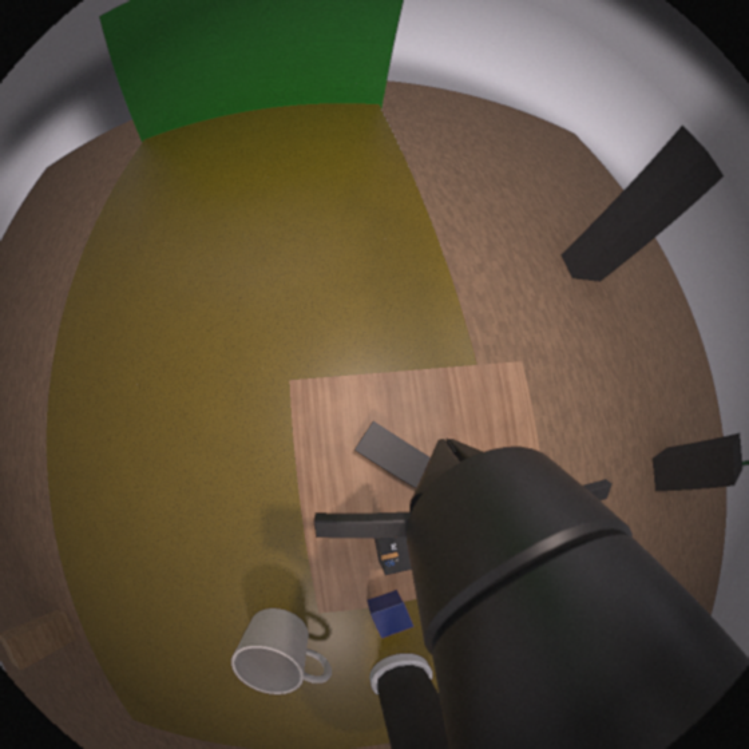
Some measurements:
(1) From the tips of the fingers, how far forward along the approach axis is the mug located at column 273, row 665? Use centimeters.
Solution: 0.6
(2) In which direction and by how much should the end effector translate sideways to align with the point at column 360, row 591? Use centimeters.
Solution: left 5.7
(3) In which direction and by how much should the end effector translate sideways to align with the block located at column 389, row 613? Use centimeters.
Solution: left 2.1
(4) I need to line up with the mug located at column 273, row 665. How far sideways? Use centimeters.
Solution: left 17.1
(5) Distance the end effector must still advance to draw level with the block located at column 392, row 454? Use centimeters.
Solution: 17.3
(6) In order to align with the block located at column 392, row 454, should the arm translate left or right?
Solution: left
(7) What translation, sideways and vertical only, points the jaws at the point at column 182, row 597? Use centimeters.
Solution: left 31.2, then down 29.2
